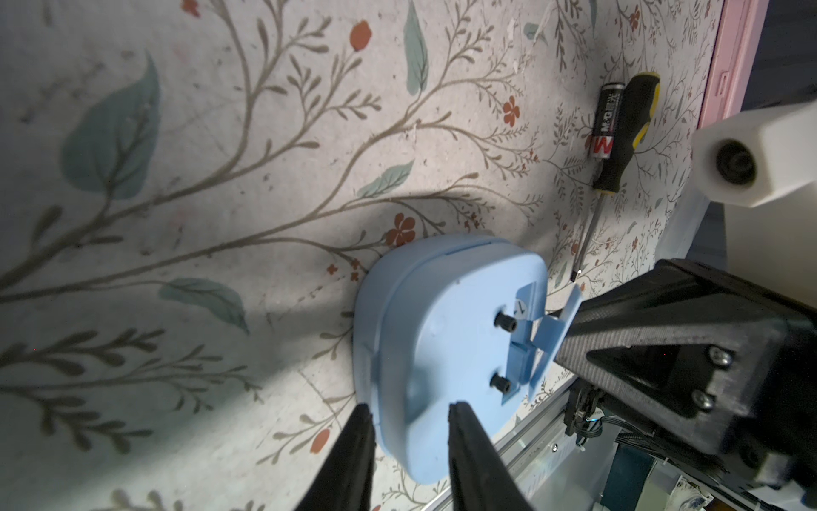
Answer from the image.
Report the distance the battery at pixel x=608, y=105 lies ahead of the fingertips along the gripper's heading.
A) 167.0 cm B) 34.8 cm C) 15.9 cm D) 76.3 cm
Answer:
C)
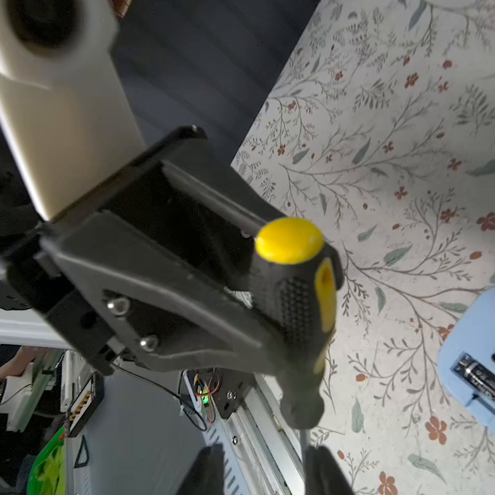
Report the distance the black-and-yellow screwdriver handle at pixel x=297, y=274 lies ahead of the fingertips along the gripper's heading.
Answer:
1.6 cm
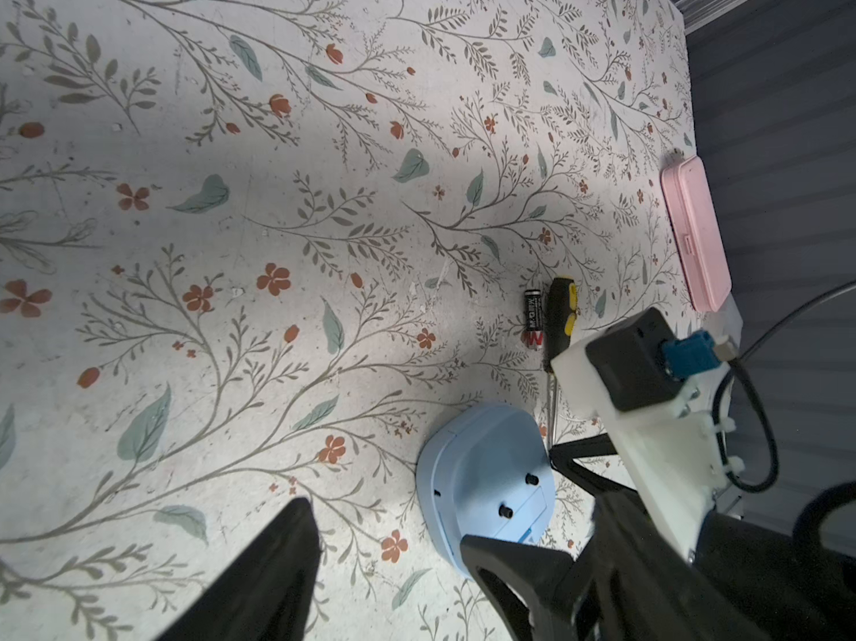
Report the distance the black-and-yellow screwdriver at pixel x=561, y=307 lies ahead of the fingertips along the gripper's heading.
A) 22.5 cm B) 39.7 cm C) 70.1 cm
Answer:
A)
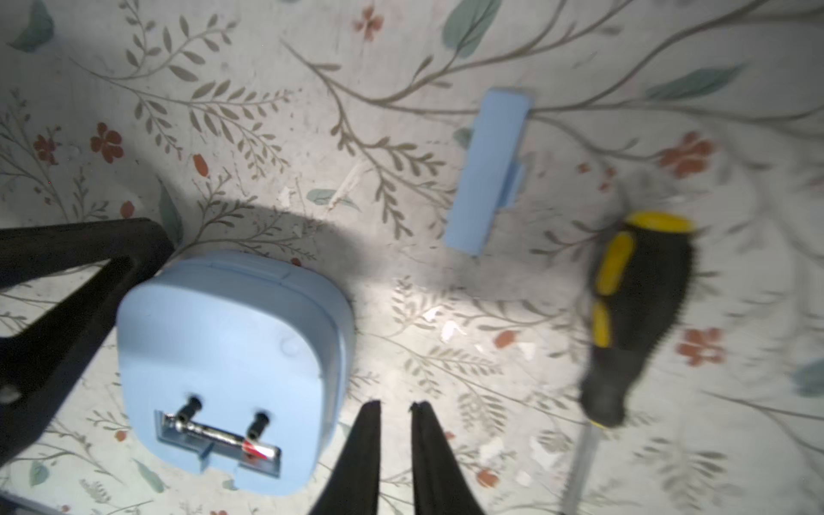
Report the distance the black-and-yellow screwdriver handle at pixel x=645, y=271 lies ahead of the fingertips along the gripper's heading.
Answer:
2.4 cm
